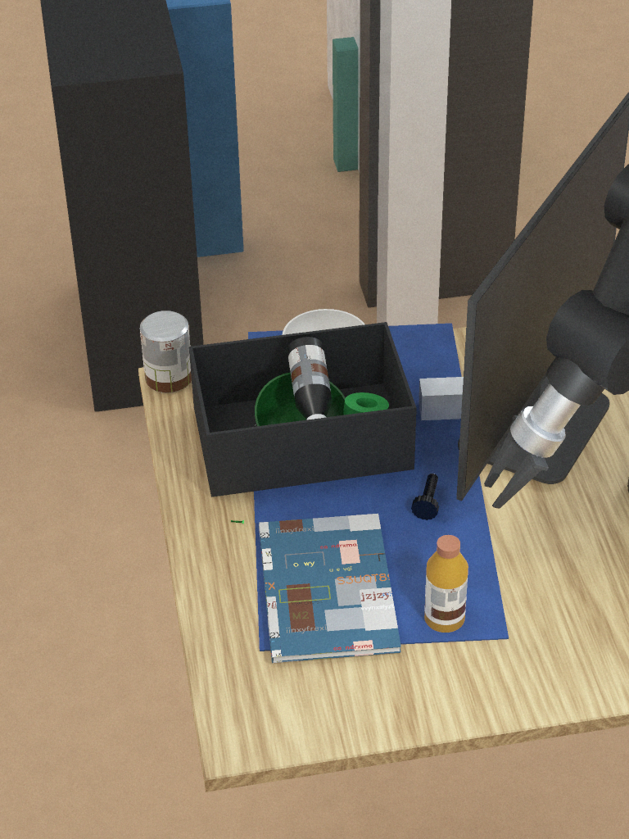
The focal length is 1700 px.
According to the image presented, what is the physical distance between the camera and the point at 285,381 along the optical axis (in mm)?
2526

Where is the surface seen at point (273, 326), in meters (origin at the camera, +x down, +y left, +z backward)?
(-0.231, 0.103, -4.227)

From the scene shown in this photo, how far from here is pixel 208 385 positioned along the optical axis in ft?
8.433

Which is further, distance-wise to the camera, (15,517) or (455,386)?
(15,517)

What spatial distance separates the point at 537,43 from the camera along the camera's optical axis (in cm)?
525.8

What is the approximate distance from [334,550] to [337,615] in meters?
0.121

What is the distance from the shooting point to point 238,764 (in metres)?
2.102

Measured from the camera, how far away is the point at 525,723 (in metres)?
2.142

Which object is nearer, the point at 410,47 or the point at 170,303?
the point at 410,47

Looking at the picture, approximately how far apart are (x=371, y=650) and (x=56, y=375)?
2.039m

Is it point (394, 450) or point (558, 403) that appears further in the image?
point (394, 450)

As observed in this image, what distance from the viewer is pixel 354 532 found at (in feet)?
7.802

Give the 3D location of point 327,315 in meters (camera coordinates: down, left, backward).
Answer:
(-0.166, -0.020, -2.723)

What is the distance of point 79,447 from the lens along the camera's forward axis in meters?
3.904

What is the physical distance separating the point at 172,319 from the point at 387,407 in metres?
0.368

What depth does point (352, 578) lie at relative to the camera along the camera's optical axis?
91.10 inches

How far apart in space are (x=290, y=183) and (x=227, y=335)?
682 millimetres
